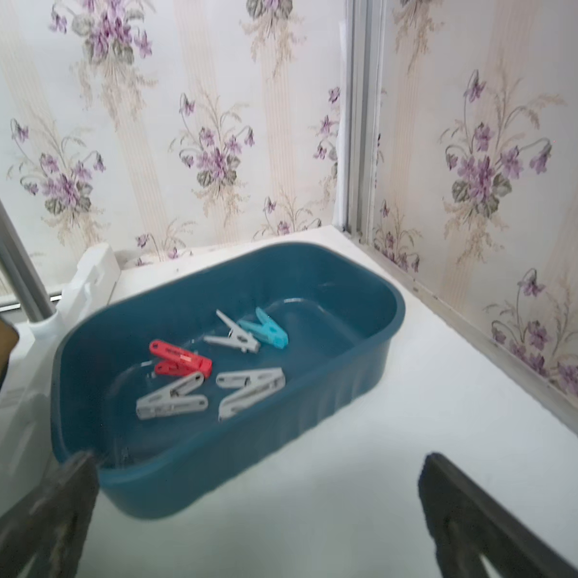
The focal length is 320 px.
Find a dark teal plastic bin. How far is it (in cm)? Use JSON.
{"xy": [168, 460], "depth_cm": 16.0}
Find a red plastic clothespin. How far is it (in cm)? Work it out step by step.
Position in the image: (184, 360)
Edge pixels: (156, 356), (211, 362)
Size in the image = √((211 − 156)² + (362 − 356)²) = 55 px
Real size ≈ 4.9 cm
Depth = focal length × real size ÷ size in the image = 320 × 4.9 ÷ 55 = 28.5 cm
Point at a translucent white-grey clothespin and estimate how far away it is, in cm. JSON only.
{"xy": [238, 340], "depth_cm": 30.9}
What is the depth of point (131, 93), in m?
0.442
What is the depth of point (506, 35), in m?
0.274
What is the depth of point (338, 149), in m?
0.535
